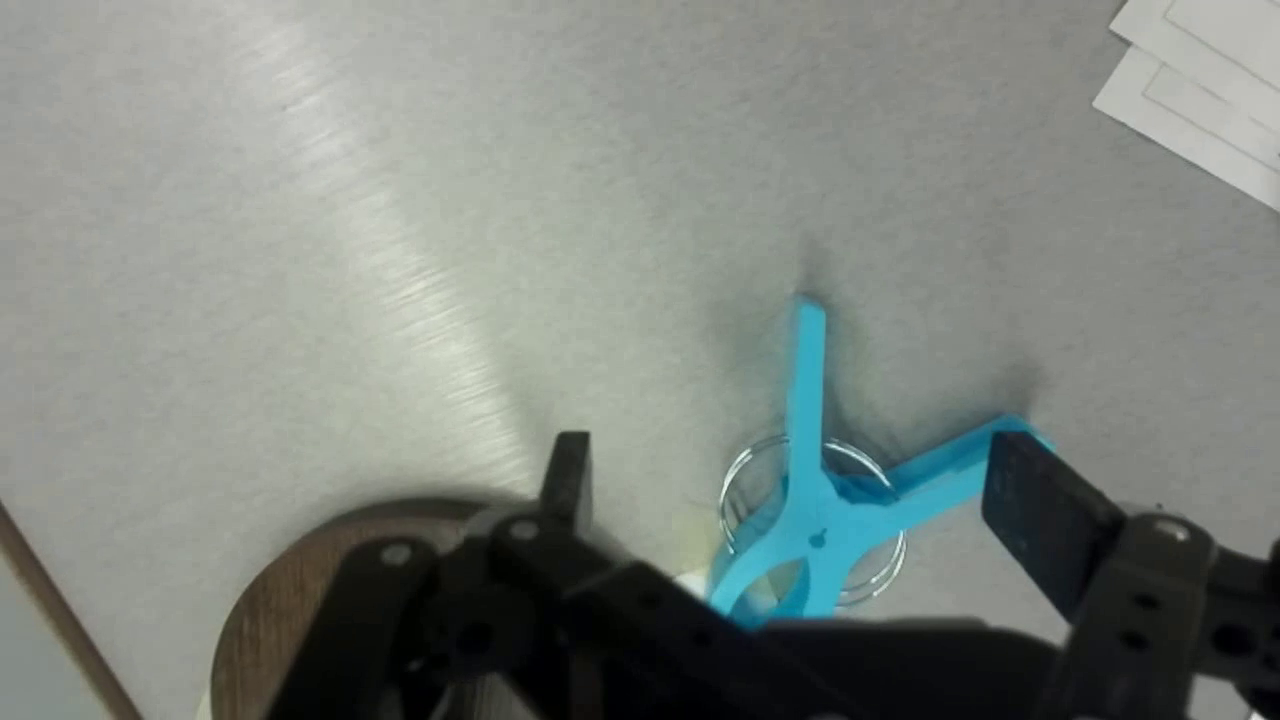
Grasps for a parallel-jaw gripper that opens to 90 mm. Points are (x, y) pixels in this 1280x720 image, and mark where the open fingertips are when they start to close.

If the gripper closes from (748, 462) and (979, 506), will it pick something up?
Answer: Yes

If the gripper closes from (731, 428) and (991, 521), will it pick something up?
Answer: Yes

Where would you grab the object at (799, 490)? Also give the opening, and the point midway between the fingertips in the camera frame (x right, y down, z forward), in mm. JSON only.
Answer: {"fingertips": [[720, 439], [896, 580]], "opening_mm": 70, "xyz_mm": [51, 45, 222]}

